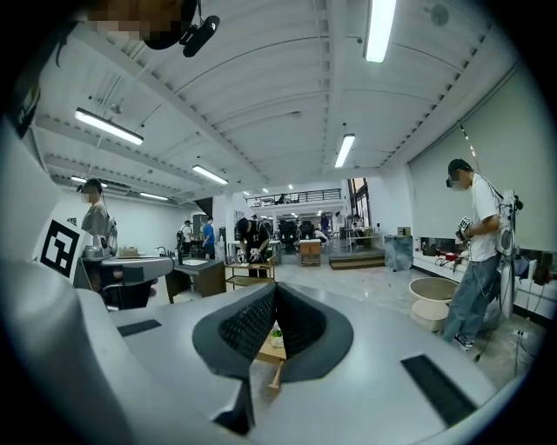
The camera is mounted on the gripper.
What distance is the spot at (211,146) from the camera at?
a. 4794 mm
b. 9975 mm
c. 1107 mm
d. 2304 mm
d.
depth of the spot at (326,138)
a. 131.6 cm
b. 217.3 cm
b.
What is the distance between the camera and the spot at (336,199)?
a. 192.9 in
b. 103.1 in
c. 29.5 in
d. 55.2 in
a.
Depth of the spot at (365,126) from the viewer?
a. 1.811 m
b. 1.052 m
a.
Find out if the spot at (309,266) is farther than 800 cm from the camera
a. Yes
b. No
b.
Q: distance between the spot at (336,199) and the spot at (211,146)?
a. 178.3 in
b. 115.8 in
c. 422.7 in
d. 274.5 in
a.
